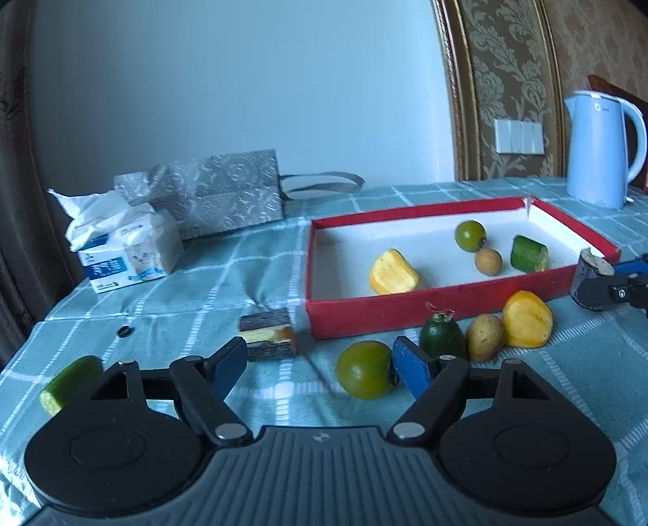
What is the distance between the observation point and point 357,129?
0.706 meters

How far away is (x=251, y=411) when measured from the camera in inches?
6.59

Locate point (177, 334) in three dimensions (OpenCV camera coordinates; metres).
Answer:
(-0.129, 0.058, 0.248)

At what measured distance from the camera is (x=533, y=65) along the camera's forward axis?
53.3 centimetres

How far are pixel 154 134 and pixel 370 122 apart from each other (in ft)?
1.896

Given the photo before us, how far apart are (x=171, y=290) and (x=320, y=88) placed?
603mm

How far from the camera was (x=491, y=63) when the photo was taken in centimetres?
54.2

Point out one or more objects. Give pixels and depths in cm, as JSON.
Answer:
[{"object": "green tomato", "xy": [365, 374], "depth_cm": 15.2}, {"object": "striped block", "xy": [269, 334], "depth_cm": 19.2}]

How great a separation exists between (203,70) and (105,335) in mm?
687

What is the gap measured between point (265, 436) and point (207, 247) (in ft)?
1.372

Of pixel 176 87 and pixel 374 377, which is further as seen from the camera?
pixel 176 87

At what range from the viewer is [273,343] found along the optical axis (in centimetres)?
19.2

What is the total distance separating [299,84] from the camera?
649 millimetres

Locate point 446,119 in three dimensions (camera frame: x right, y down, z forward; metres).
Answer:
(0.308, -0.368, 0.633)

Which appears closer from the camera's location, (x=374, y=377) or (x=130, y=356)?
(x=374, y=377)

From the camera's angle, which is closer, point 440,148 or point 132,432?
point 132,432

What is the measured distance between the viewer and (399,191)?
0.563 meters

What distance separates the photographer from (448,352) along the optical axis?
159 millimetres
